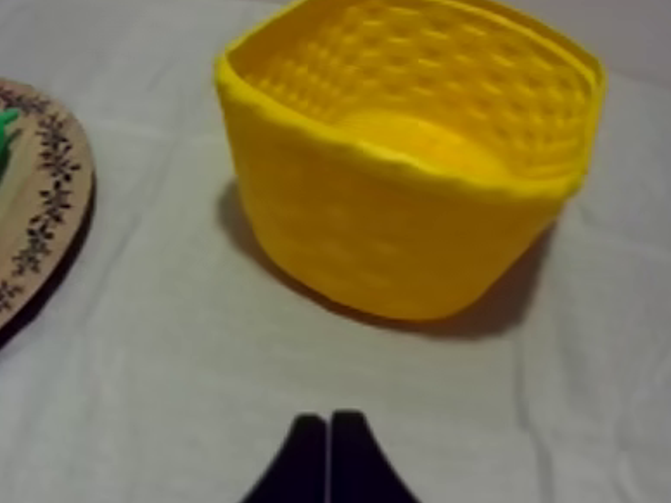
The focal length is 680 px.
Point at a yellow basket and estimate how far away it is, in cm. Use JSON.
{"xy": [410, 99], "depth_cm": 46.9}
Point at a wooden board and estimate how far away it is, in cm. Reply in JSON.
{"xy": [14, 235], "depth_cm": 33.2}
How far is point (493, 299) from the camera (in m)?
0.37
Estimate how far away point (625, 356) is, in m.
0.36
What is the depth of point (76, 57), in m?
0.49
